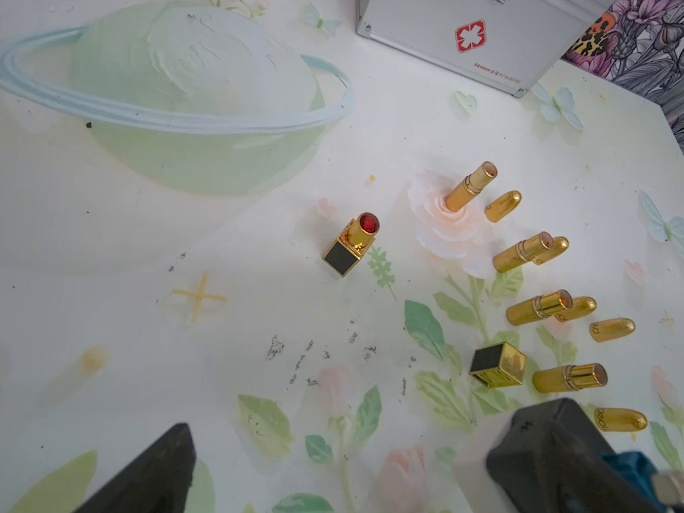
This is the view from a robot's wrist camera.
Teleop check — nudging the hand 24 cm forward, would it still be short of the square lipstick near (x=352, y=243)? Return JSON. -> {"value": false}
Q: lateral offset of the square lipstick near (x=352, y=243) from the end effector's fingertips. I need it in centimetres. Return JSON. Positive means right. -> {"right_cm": -1.2}
